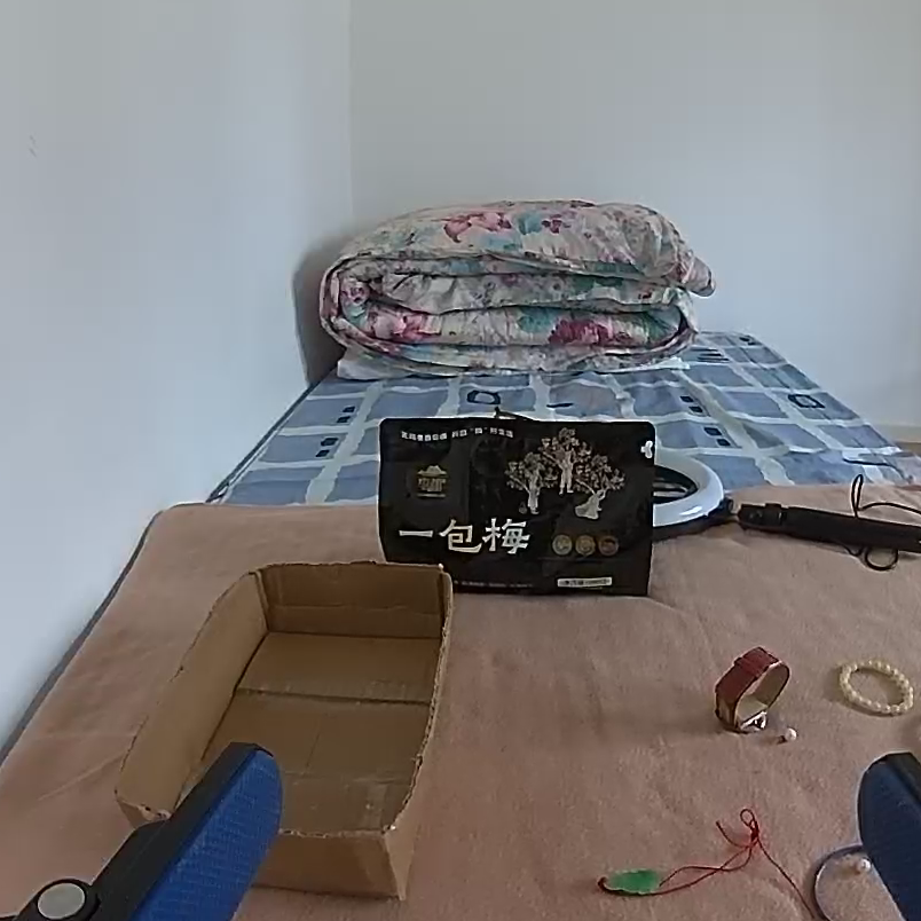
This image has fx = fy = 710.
**To bring the camera into contact with one of the black printed pouch or the pendant, which needs less travel?**
the pendant

**The pendant gets reached by a sideways scan starting at the image centre if the scan goes which way, right or left?**
right

**If the photo were flipped upside down, which of the black printed pouch or the pendant would end up nearer the bottom edge?**
the black printed pouch

**Which way should the gripper drift, right or left, to steer clear of the empty cardboard box near (321,714)?**
right

